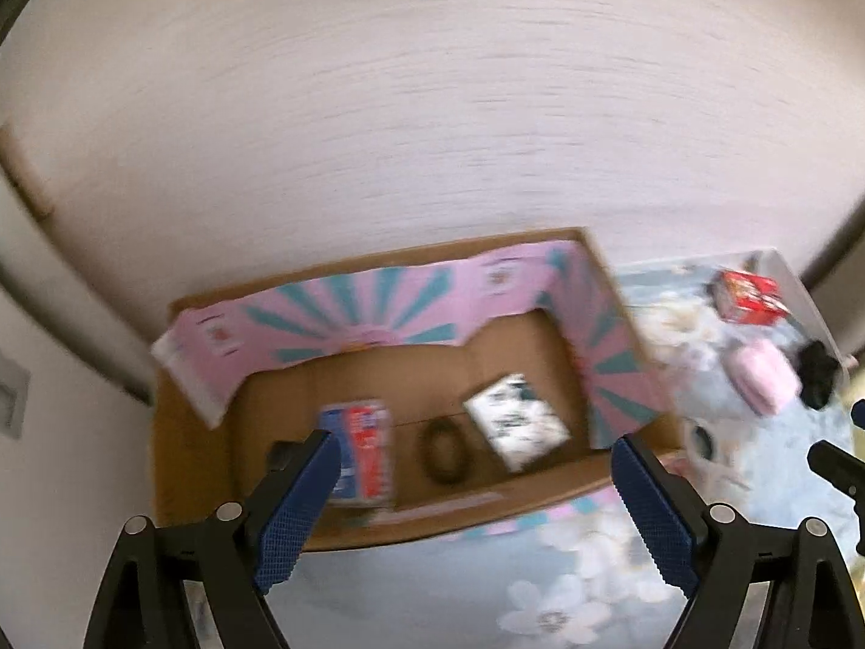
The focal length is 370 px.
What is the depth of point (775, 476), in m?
0.266
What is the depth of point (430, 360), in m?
0.315
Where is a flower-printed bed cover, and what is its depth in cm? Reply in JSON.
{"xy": [539, 618], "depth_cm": 22.6}
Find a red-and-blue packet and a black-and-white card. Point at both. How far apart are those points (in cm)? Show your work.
Red-and-blue packet: at (365, 450), depth ~ 26.5 cm
Black-and-white card: at (516, 427), depth ~ 28.1 cm
Gap across the image ~ 11.4 cm
Depth gap = 28.1 - 26.5 = 1.6 cm
Total distance = sqrt(gap across the image**2 + depth gap**2) = sqrt(11.4**2 + 1.6**2) = 11.5 cm
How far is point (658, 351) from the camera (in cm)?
32.9
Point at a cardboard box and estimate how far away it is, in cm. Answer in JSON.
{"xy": [411, 424], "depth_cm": 29.1}
